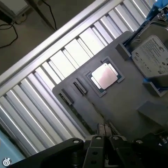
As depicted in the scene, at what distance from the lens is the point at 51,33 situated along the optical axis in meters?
1.179

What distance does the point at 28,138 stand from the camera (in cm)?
30.5

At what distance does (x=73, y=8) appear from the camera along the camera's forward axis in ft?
3.708

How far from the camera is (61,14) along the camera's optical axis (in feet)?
3.734

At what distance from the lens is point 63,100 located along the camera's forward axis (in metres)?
0.270

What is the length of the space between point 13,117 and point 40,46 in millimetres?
164

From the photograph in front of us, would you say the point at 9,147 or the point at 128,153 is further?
the point at 9,147

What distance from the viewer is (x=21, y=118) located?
1.007ft

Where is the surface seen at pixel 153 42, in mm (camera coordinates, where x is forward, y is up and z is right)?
(174, 54, 91)

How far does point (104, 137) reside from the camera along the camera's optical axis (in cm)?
11.0

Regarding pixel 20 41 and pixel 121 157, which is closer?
pixel 121 157

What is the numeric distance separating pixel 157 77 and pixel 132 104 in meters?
0.080

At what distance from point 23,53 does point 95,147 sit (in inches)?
49.56

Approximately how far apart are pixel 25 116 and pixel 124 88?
8.79 inches

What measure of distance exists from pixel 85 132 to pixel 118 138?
0.637 feet

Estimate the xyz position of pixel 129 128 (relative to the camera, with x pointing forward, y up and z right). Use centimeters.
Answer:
(28.3, -9.3, 9.6)

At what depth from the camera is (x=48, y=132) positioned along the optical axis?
303mm

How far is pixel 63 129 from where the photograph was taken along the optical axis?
30.0cm

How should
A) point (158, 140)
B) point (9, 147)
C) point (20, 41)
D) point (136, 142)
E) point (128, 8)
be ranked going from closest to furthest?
point (136, 142) < point (158, 140) < point (9, 147) < point (128, 8) < point (20, 41)

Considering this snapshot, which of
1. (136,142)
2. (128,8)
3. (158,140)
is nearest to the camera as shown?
(136,142)

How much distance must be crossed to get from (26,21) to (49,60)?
1.090m

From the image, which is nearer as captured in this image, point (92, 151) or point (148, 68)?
point (92, 151)

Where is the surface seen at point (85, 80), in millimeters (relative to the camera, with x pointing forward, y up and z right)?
(286, 8, 4)
